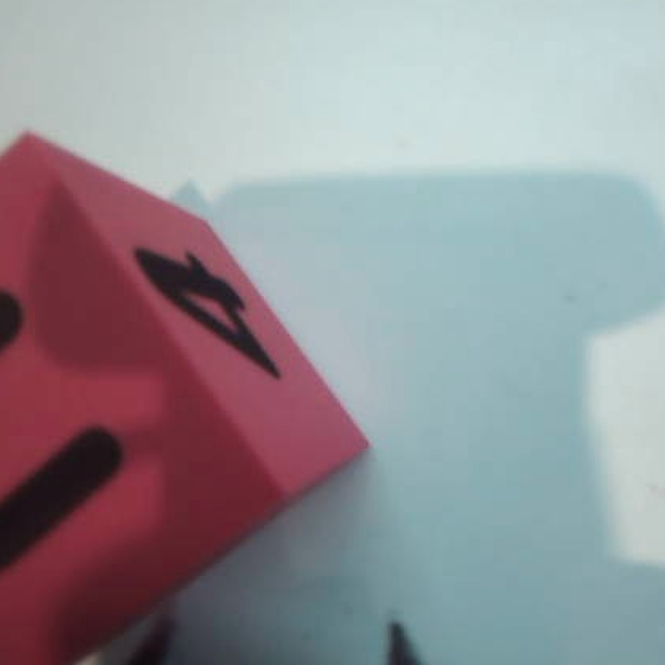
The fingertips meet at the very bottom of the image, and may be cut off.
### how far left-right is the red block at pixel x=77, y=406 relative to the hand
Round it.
0.02 m to the left

